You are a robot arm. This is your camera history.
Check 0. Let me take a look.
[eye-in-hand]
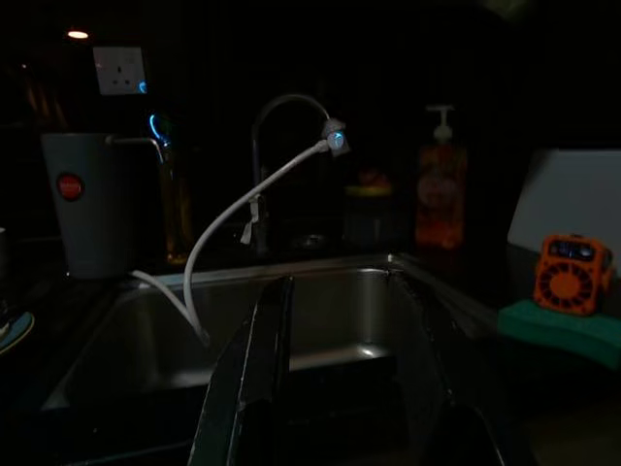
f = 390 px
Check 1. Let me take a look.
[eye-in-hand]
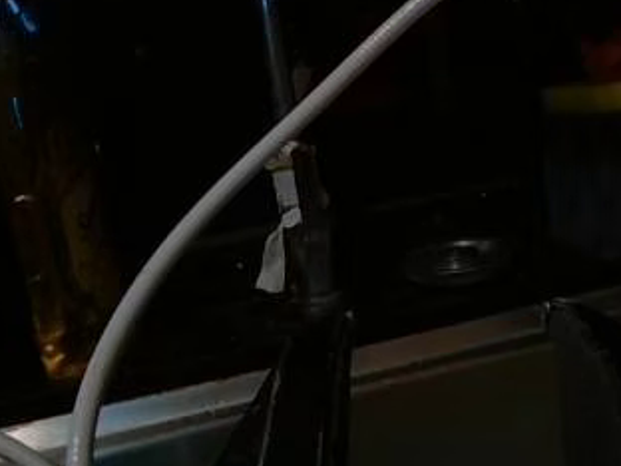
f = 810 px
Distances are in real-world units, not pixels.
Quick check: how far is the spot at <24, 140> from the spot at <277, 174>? approximately 157 mm
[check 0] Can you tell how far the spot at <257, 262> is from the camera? approximately 768 mm
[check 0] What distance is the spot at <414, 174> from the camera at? approximately 823 mm
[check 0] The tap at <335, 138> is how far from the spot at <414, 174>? approximately 231 mm
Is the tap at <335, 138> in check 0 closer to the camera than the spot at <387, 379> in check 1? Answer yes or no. no
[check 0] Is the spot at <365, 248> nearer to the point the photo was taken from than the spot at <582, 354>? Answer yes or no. no
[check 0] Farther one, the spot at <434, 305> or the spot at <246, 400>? the spot at <434, 305>
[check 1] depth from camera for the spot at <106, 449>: approximately 500 mm
